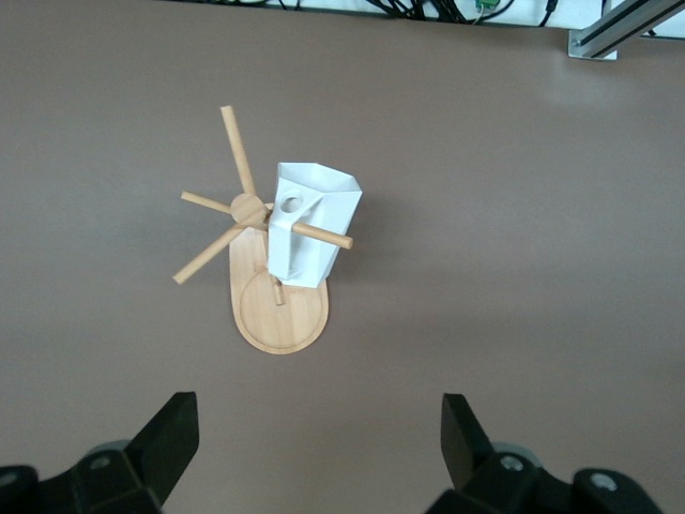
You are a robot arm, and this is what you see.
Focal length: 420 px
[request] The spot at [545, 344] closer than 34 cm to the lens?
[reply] No
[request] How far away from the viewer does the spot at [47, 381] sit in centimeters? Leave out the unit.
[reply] 57.9
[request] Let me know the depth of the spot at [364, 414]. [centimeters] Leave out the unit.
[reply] 63.1
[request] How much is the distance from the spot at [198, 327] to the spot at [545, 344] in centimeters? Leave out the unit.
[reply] 53.5
